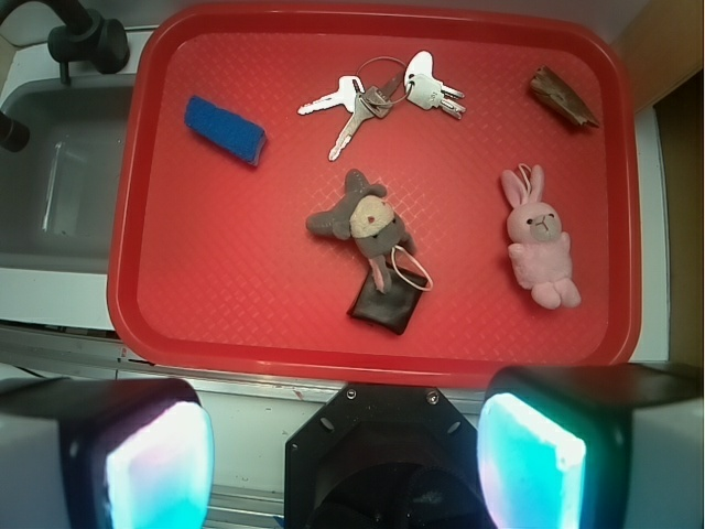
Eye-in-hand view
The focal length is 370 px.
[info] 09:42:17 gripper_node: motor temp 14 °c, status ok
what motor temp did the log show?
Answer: 14 °c
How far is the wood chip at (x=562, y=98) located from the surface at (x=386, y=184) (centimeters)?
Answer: roughly 14.8 centimetres
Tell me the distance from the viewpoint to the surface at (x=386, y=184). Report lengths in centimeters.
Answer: roughly 26.6 centimetres
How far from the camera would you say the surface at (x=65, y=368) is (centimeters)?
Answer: roughly 28.4 centimetres
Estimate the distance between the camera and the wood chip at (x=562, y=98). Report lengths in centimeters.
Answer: roughly 25.9 centimetres
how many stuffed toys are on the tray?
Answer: there are two stuffed toys on the tray.
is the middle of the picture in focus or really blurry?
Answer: reasonably in focus
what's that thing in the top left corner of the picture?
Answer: it's a sink with a black faucet.
